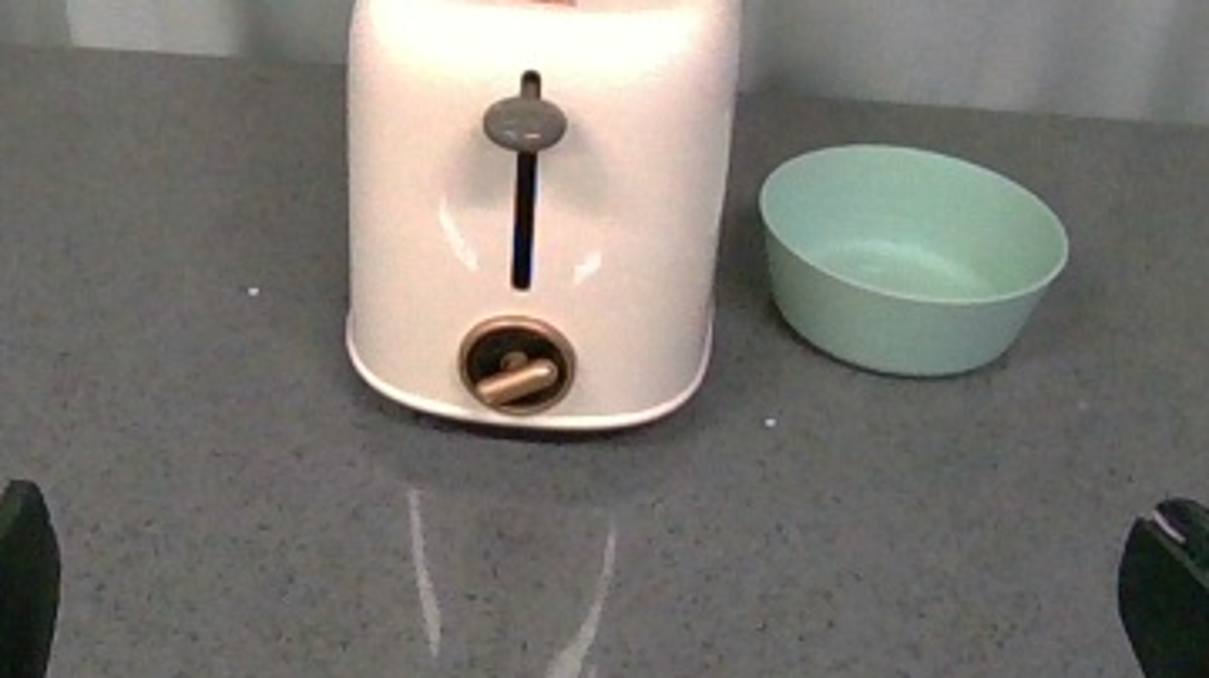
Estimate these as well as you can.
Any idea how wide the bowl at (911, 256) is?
I'd say 11.5 cm.
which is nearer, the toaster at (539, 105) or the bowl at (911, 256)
It's the toaster.
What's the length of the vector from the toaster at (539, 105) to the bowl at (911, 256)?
I get 26.8 cm.
